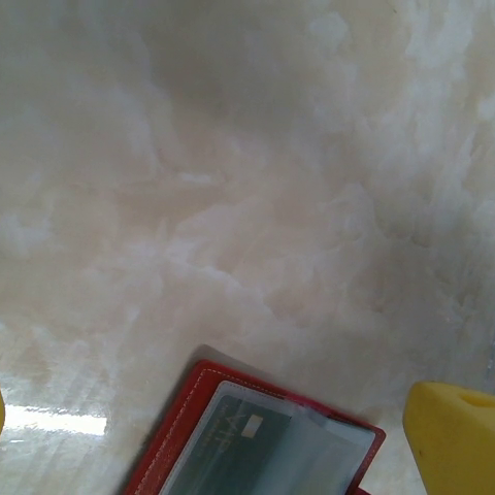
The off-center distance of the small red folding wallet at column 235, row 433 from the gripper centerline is 1.5cm to the right.
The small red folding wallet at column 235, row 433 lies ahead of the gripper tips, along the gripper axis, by 6.4cm.
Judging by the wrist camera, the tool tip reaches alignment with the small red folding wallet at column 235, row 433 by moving down.
